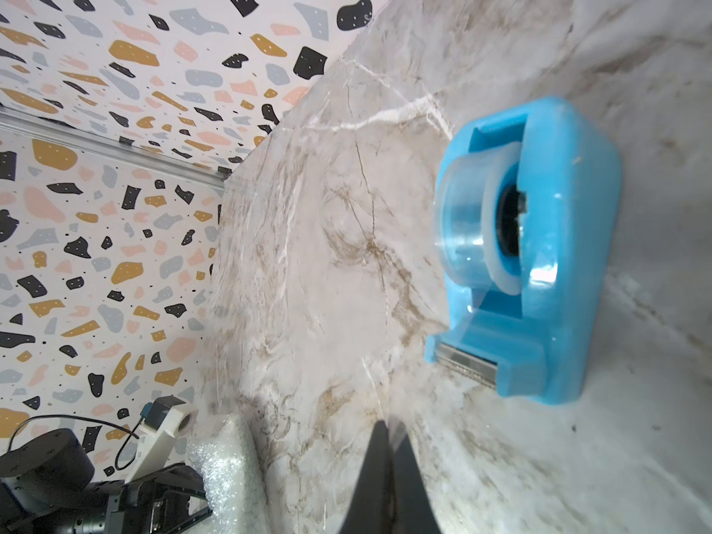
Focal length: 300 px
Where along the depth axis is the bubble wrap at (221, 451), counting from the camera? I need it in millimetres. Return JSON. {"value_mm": 319}
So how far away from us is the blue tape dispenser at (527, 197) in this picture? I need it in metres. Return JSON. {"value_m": 0.093}
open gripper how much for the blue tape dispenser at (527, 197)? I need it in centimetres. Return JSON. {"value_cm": 6.1}
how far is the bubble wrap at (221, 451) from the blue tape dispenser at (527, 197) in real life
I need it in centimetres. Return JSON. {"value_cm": 37.7}
